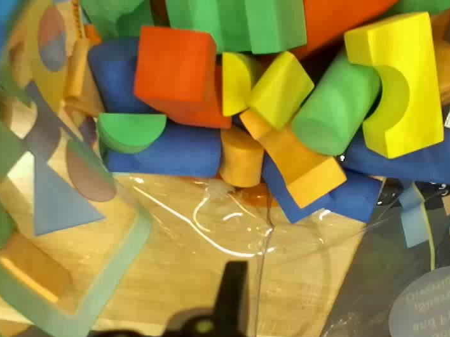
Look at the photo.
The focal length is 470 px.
Operator: If this image had been mistakenly mirrored left-to-right, on which side of the teal foam cylinder at x=327, y=122 would the red block at x=177, y=84 appear, left or right?
Robot: right
Operator: If an object at the centre and the teal foam cylinder at x=327, y=122 were listed from right to left, would the teal foam cylinder at x=327, y=122 be listed after or before the centre object?
Robot: before
Operator: If each object's y is its pixel distance from the top edge of the image, which is farther from zero, the teal foam cylinder at x=327, y=122 or the yellow arch block at x=242, y=70?
Robot: the teal foam cylinder
Operator: Suppose the gripper picks items starting from the bottom of the frame and working up. Which of the teal foam cylinder at x=327, y=122 or the yellow arch block at x=242, y=70 does it pick second?
Robot: the yellow arch block
